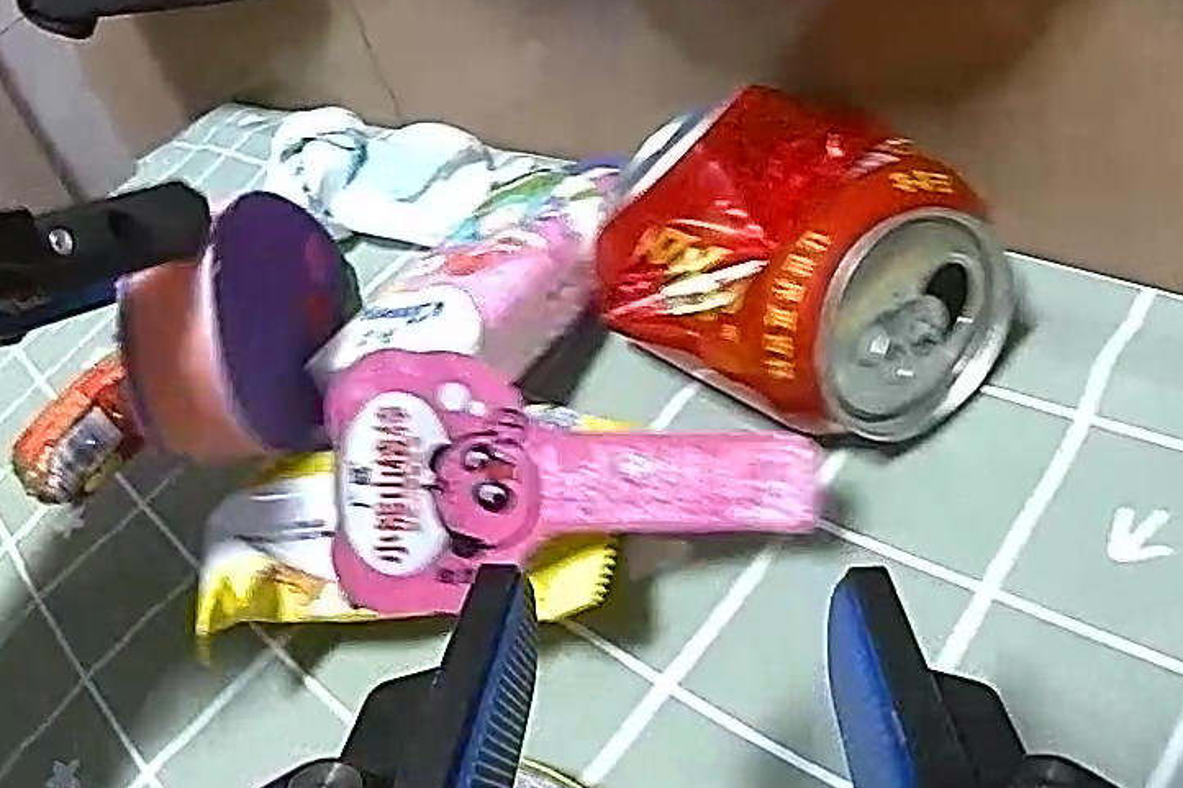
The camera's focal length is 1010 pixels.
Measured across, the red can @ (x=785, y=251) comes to 0.07 m.
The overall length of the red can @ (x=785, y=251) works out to 0.10 m.
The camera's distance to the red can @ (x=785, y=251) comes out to 0.21 m.
